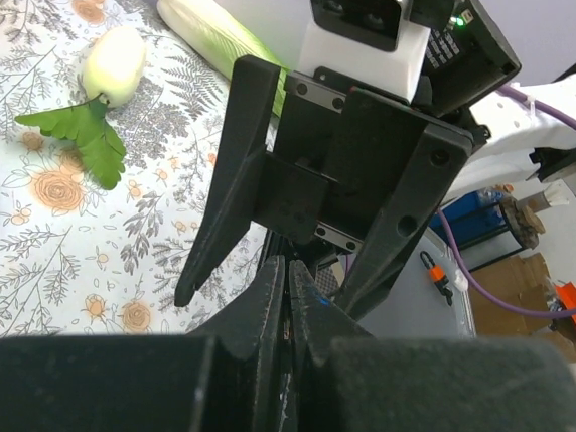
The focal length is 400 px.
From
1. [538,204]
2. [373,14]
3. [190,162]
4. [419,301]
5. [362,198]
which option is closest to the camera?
[373,14]

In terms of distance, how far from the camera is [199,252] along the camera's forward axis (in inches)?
7.33

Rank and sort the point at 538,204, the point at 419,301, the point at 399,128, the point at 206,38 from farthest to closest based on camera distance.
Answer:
the point at 538,204 → the point at 419,301 → the point at 206,38 → the point at 399,128

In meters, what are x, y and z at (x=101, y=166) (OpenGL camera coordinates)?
(-0.193, 0.051, -0.408)

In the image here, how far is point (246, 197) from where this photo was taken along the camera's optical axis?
213 millimetres

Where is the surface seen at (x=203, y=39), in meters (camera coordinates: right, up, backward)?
(-0.128, 0.269, -0.602)

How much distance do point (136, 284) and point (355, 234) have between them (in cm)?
25.2

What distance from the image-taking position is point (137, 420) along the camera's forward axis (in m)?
0.030

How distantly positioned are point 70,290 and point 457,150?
32.9 centimetres

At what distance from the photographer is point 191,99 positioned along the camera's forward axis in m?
0.573

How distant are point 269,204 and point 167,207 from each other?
0.257m

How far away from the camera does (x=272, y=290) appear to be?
10.6cm

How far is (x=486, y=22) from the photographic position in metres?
0.210

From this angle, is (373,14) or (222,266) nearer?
(373,14)

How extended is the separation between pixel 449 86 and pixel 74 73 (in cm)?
41.4

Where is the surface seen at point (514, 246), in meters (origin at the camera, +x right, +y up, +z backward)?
(1.344, -0.180, -2.320)

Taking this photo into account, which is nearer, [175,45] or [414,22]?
[414,22]

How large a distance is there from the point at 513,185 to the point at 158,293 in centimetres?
256.0

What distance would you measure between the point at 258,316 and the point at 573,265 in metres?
2.650

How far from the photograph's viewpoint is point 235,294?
46.4 cm

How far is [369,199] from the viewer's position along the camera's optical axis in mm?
210

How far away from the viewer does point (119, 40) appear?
1.481 ft

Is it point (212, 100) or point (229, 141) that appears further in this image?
point (212, 100)
